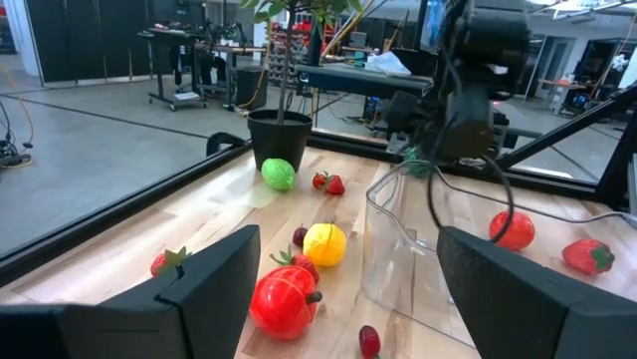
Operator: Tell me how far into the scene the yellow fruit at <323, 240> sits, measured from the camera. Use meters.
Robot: The yellow fruit at <323, 240> sits about 0.360 m away.
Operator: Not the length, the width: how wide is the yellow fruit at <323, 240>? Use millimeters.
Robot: Approximately 47 mm.
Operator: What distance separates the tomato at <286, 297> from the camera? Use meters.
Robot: I'd estimate 0.259 m.
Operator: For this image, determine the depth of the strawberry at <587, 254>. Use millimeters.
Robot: 410 mm.
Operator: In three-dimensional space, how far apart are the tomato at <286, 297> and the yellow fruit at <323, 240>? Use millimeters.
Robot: Looks like 110 mm.
